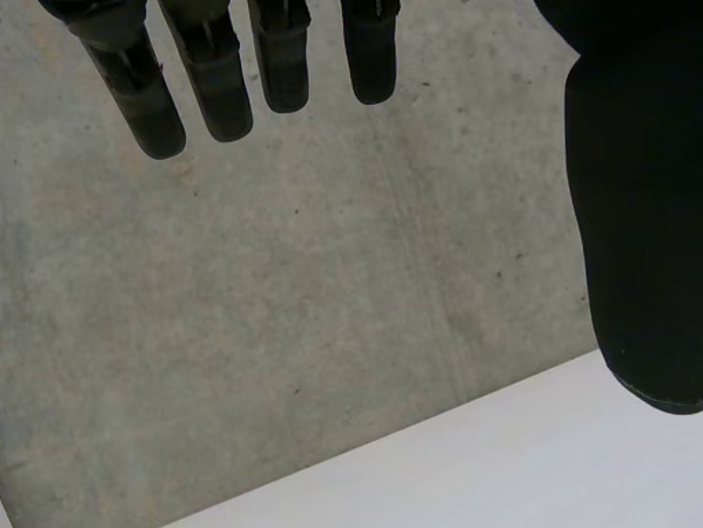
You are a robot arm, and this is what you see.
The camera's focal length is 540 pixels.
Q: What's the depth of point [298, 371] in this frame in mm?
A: Approximately 699mm
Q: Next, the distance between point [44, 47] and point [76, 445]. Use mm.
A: Approximately 466mm
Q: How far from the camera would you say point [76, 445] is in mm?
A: Approximately 659mm
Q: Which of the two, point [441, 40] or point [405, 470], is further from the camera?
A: Point [441, 40]
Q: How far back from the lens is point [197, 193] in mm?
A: Approximately 671mm
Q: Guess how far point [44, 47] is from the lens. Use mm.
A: Approximately 639mm
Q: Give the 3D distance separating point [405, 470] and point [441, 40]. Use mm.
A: Approximately 544mm
